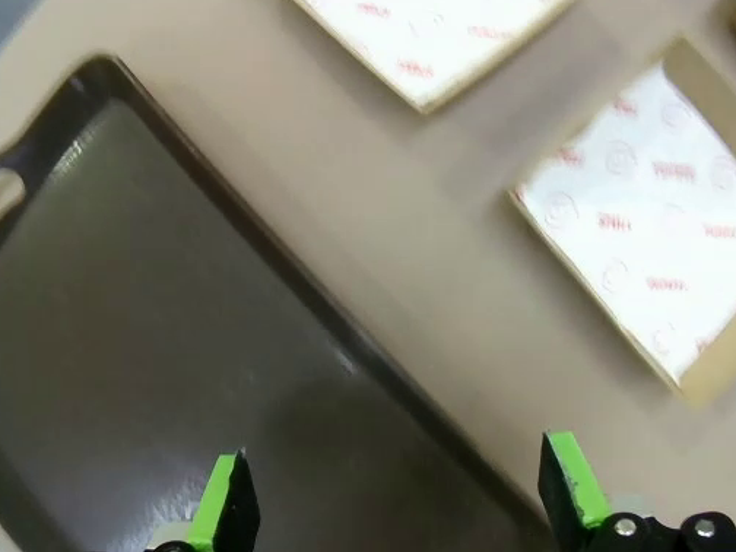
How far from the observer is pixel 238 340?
271 millimetres

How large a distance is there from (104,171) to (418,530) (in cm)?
27.1

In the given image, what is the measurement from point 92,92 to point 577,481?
0.311 m

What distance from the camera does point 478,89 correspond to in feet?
0.847

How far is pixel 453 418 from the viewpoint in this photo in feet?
0.857

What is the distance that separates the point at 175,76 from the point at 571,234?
9.23 inches

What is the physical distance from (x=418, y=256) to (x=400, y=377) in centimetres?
6.1

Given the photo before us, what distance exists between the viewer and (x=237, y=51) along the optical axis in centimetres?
27.3

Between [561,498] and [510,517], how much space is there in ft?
0.551

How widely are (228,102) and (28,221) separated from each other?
0.503 feet

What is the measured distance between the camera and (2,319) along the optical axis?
293 mm

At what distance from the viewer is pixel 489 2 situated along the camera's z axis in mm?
256

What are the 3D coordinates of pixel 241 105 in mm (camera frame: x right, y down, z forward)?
(-69, -93, 273)

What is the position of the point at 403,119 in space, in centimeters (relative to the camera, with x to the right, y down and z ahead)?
(1.8, -8.1, 26.3)

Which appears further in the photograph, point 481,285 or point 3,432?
point 3,432

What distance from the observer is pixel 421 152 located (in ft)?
0.858

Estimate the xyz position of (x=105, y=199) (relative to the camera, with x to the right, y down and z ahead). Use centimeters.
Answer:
(-15.3, -4.5, 28.1)

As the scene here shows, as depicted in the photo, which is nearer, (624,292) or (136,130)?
(624,292)

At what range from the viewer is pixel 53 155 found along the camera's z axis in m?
0.283

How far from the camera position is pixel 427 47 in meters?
0.260
